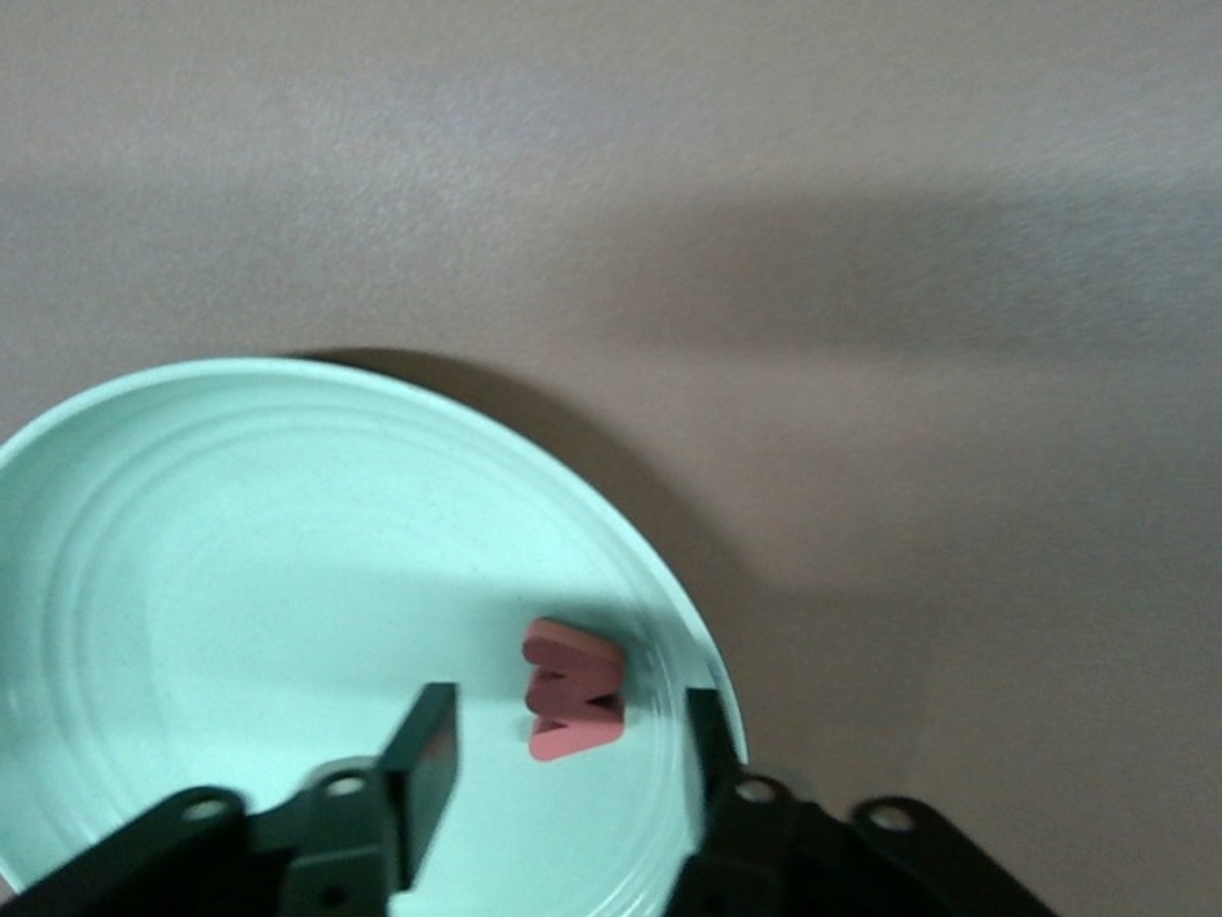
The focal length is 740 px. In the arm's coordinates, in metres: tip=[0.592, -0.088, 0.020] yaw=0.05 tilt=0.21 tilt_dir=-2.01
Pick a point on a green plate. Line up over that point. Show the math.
Green plate: pixel (230, 553)
Going straight down, the gripper lands at: (580, 707)
Offset right in the picture ≈ -0.088 m
Offset up in the picture ≈ 0.035 m
Picture right, in the arm's axes = (cos(yaw), sin(yaw)) = (cos(0.05), sin(0.05)) = (0.999, 0.050)
Picture up, in the arm's axes = (-sin(yaw), cos(yaw)) = (-0.050, 0.999)
Move = offset right × picture right + offset up × picture up = -0.088 × (0.999, 0.050) + 0.035 × (-0.050, 0.999) = (-0.090, 0.031) m
New position = tip + move = (0.592, -0.088) + (-0.090, 0.031) = (0.502, -0.057) m
Length of the move = √((-0.090)² + 0.031²) = 0.095 m
Lined up before moving (within 0.02 m)? 0.095 ≥ 0.02, so no
